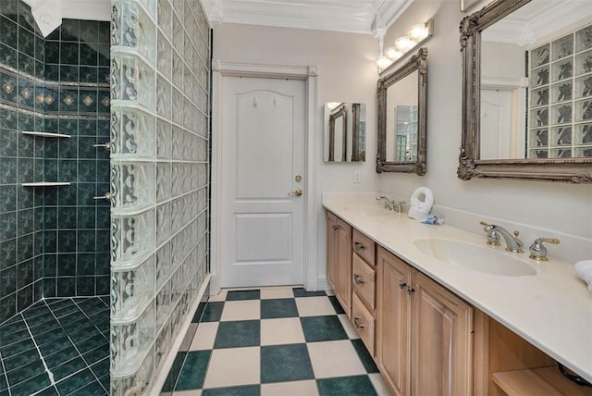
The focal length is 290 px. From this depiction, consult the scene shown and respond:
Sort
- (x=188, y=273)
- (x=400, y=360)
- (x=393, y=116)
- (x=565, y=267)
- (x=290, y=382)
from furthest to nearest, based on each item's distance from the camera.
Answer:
1. (x=393, y=116)
2. (x=188, y=273)
3. (x=290, y=382)
4. (x=400, y=360)
5. (x=565, y=267)

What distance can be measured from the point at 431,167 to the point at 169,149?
1.61m

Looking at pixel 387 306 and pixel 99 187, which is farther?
pixel 99 187

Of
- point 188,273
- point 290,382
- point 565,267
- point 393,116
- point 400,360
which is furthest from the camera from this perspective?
point 393,116

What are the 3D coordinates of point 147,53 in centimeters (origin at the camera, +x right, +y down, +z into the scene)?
(-57, -55, 111)

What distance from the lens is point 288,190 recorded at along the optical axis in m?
2.81

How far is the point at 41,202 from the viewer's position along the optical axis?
241cm

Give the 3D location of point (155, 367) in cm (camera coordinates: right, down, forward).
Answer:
(-62, 75, 129)

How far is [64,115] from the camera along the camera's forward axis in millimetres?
2418

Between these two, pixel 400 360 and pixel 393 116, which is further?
pixel 393 116

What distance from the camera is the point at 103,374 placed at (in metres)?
1.61

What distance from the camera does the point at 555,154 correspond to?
112cm

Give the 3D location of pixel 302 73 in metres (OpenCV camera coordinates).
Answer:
(0.05, -1.13, 2.66)

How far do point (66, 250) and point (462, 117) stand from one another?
315cm

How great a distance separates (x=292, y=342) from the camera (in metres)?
1.92

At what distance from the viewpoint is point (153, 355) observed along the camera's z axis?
1246 mm

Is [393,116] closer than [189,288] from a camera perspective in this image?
No

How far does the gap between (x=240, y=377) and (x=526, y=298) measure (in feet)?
4.68

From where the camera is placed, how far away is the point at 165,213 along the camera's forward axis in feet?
4.49

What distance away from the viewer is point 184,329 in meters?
1.70

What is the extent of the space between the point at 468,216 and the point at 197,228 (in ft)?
5.84

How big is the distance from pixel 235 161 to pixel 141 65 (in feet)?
5.51

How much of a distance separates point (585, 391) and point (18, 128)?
328 cm
